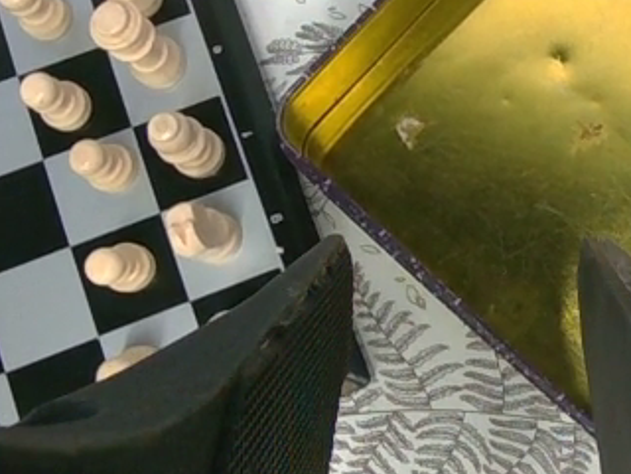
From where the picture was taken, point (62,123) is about 30.1 cm away.
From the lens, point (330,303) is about 12.5 cm away.
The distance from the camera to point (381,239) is 25.9 cm.
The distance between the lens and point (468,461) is 29.5 cm.
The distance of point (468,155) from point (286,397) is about 21.4 cm.
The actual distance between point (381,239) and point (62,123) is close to 11.9 cm.
